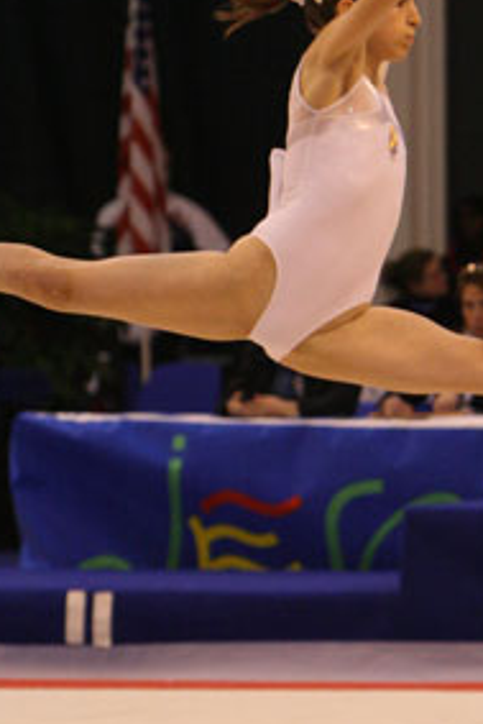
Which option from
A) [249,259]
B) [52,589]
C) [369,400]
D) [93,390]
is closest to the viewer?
[249,259]

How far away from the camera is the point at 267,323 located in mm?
8414

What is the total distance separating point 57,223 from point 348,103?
1255 cm

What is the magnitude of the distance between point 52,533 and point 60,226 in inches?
226

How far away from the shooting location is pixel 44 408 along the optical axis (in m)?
20.2

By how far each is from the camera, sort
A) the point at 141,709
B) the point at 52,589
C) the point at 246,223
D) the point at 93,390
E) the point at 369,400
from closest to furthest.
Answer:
1. the point at 141,709
2. the point at 52,589
3. the point at 369,400
4. the point at 93,390
5. the point at 246,223

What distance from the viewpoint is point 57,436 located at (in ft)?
50.1

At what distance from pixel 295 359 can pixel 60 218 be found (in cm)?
1253

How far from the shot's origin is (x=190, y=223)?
73.7 ft

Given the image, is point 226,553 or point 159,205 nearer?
point 226,553

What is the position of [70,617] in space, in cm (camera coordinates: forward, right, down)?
(1325, -51, 76)

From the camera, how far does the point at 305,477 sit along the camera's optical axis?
14530 mm

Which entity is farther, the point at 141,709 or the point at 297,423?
the point at 297,423

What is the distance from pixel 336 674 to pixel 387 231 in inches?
175

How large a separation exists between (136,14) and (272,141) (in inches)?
183

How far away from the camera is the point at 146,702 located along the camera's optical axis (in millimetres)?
11480

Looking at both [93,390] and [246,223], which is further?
[246,223]

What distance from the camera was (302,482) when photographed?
14530mm

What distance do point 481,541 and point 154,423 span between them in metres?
2.31

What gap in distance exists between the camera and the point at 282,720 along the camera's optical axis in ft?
36.2

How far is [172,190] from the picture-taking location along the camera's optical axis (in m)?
25.0

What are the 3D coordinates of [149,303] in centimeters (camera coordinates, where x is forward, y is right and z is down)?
(834, -17, -11)

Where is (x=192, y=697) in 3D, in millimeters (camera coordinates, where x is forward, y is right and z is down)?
(11581, -127, 876)
